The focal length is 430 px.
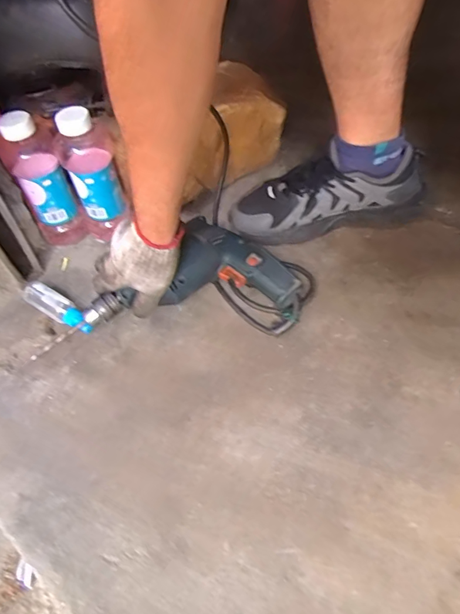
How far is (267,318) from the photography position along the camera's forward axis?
1.839 feet

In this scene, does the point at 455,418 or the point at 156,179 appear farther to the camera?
the point at 455,418

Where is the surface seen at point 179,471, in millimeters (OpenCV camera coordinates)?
(-53, 173, 454)

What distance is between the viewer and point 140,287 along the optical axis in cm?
49.6

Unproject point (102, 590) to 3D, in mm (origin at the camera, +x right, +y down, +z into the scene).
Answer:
(-115, 257, 391)

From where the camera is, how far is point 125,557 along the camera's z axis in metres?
0.408

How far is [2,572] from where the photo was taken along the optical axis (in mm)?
502

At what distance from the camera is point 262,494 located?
0.432 metres

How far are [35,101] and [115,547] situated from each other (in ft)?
1.847

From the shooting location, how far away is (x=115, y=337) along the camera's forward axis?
1.862 feet

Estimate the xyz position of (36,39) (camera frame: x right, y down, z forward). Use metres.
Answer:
(-0.220, -0.305, 0.492)

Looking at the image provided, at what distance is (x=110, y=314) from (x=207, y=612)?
0.339m

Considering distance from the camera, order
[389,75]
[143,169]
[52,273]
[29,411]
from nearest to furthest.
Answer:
[143,169]
[389,75]
[29,411]
[52,273]

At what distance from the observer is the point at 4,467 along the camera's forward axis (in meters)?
0.473

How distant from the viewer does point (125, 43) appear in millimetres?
284

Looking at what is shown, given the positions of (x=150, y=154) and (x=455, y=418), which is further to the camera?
(x=455, y=418)

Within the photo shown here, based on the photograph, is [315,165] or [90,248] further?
[90,248]

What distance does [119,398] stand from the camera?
51.0 centimetres

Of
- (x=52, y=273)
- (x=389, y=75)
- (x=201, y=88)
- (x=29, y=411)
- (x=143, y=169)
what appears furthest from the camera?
(x=52, y=273)

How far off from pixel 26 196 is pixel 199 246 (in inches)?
10.60

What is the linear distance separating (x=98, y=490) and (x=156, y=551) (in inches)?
3.45

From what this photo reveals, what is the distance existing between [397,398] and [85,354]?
0.380 metres

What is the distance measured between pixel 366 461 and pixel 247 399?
0.462 ft
